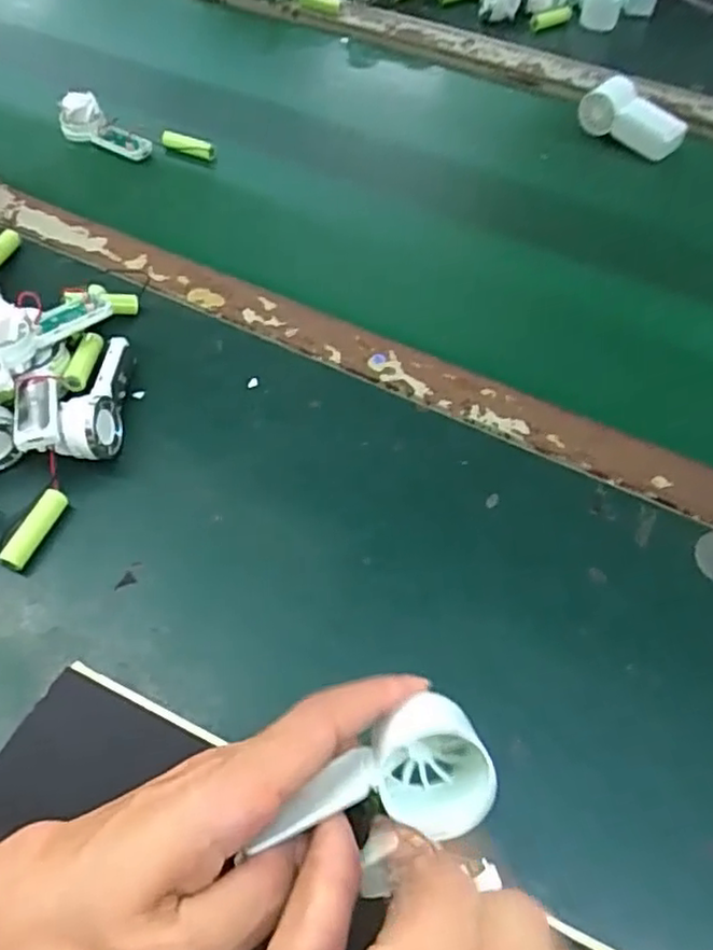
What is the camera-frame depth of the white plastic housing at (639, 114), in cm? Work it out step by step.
Edge pixels: (588, 91), (670, 155)
True span across the line of sight ≈ 9.4 cm
Span in pixels = √((670 − 588)² + (155 − 91)²) = 104 px
Focal length ≈ 710 px
Distance from the camera = focal length × true span ÷ span in pixels = 710 × 9.4 ÷ 104 = 64.2 cm
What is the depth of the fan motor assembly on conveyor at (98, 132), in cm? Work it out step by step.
Edge pixels: (63, 96), (141, 162)
True span across the line of sight ≈ 9.6 cm
Span in pixels = √((141 − 63)² + (162 − 96)²) = 102 px
Distance from the camera = focal length × true span ÷ span in pixels = 710 × 9.6 ÷ 102 = 66.8 cm
